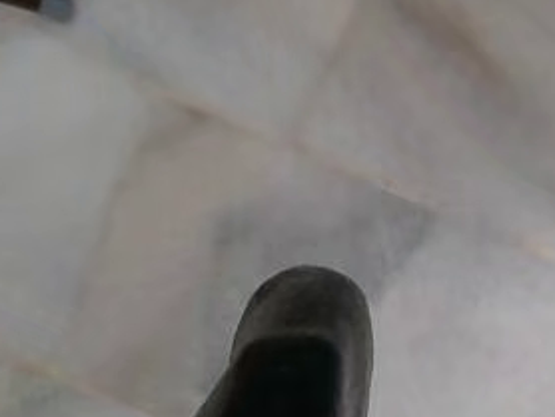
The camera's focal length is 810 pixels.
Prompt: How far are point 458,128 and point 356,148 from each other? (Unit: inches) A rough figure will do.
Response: Close to 3 inches.

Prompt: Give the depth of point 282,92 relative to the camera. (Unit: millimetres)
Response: Roughly 704 millimetres from the viewpoint.

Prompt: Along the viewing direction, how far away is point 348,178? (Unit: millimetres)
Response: It's roughly 685 millimetres from the lens.

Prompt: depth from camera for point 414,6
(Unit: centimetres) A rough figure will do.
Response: Depth: 71 centimetres.

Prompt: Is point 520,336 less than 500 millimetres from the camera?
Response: Nope.

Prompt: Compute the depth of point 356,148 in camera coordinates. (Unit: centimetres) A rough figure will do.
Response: 69 centimetres, roughly.

